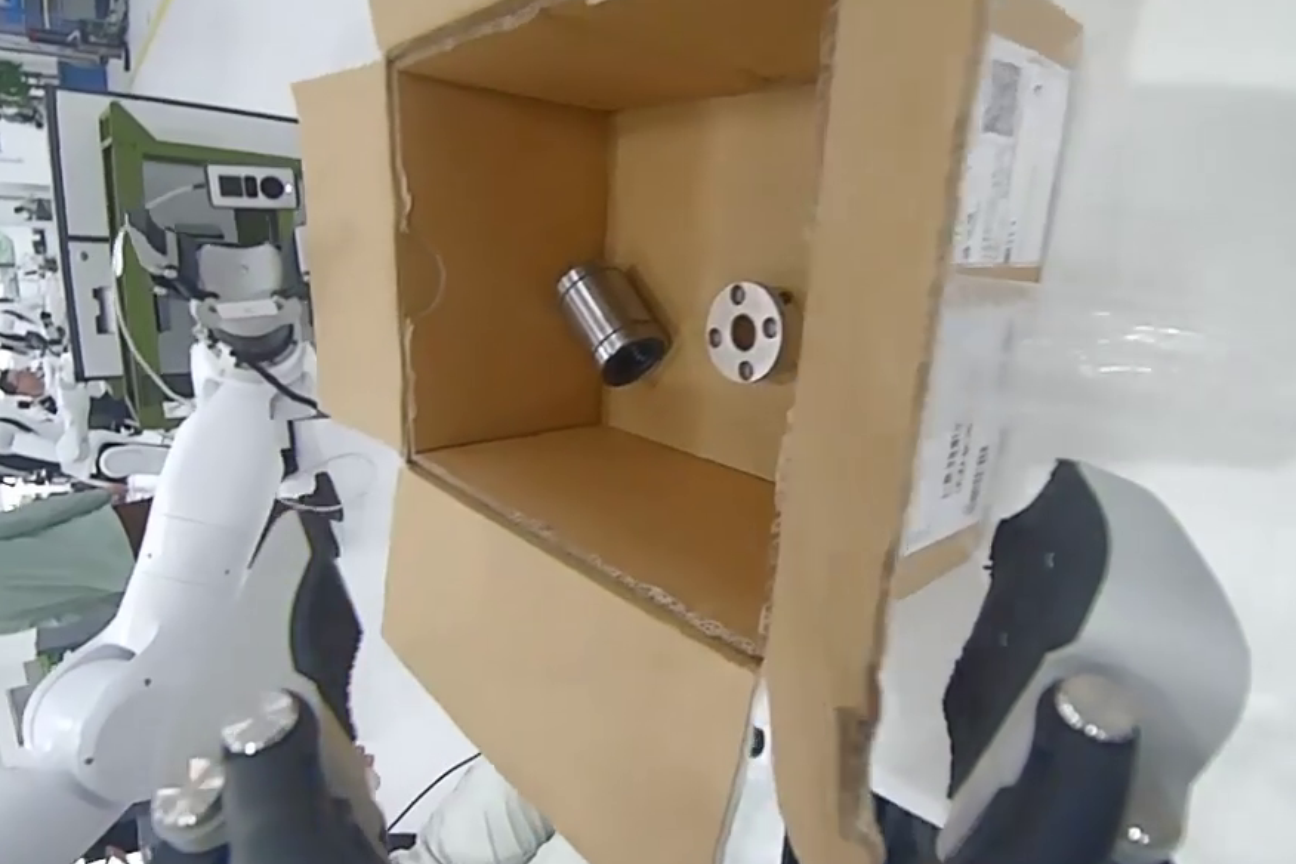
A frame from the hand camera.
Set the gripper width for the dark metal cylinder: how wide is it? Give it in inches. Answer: 1.9 inches
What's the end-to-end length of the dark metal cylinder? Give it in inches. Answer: 3.2 inches
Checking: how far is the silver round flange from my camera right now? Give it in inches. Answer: 15.9 inches
